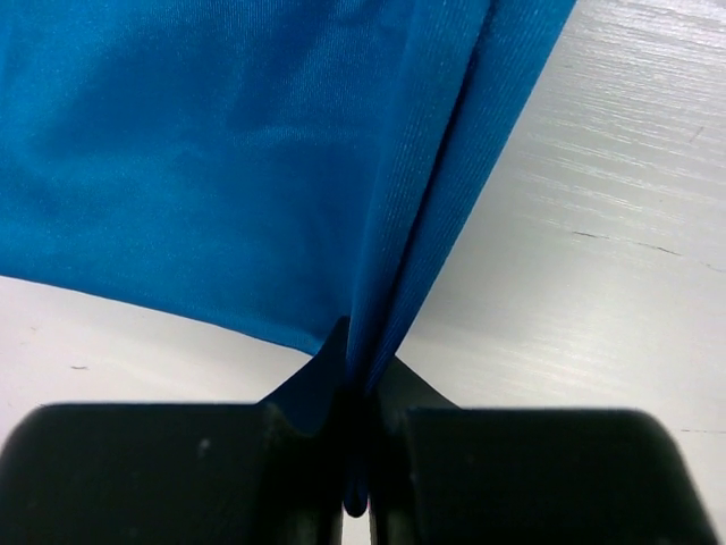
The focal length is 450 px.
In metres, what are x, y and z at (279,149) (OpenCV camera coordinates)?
(-0.025, -0.038, 0.134)

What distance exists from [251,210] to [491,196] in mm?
77

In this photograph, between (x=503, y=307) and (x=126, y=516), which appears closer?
(x=126, y=516)

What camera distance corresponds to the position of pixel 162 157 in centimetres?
14.5

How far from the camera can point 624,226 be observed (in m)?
0.116

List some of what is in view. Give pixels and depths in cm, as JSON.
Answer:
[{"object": "napkin", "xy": [227, 159], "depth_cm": 14.0}]

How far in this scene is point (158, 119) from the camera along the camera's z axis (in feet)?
0.456

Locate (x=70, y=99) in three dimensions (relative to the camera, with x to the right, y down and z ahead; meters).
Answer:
(-0.094, -0.056, 0.141)

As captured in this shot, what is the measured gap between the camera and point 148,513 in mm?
28

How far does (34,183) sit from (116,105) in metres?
0.053

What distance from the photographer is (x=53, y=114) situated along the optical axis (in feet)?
0.477

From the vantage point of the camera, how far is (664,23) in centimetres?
9.4

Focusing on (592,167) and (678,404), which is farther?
(678,404)

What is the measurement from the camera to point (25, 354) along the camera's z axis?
0.229m

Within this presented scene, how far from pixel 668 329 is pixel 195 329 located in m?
0.169

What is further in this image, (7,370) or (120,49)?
(7,370)

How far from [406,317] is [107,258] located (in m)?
0.127

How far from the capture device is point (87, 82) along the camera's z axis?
0.136 m
